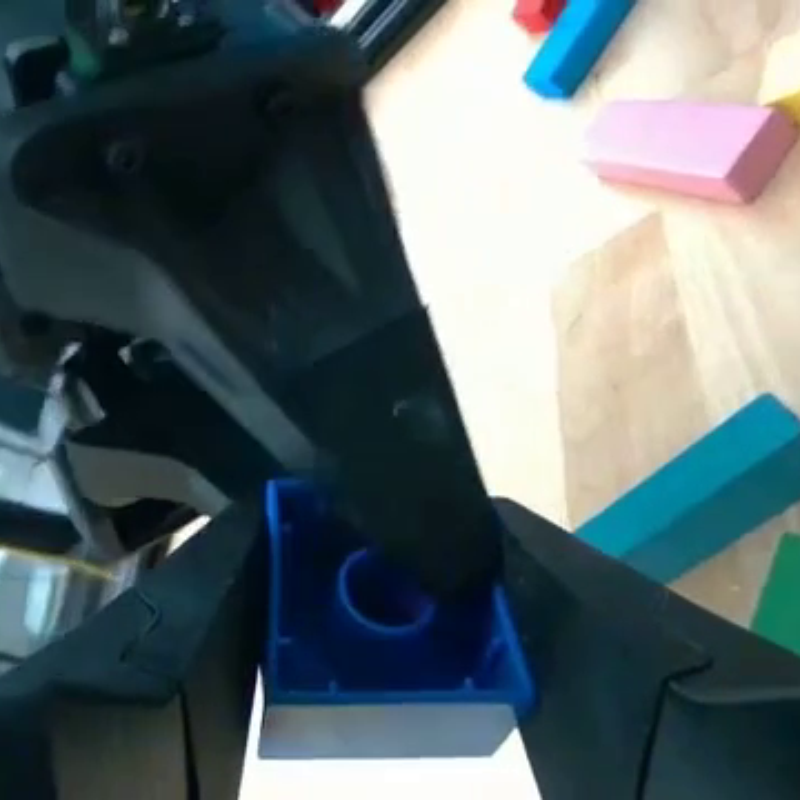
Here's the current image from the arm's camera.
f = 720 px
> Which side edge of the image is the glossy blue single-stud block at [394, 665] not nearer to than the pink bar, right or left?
Right.
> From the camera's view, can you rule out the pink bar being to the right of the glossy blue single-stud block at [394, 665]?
No.
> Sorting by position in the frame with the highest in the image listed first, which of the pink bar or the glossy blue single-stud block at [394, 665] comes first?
The pink bar.
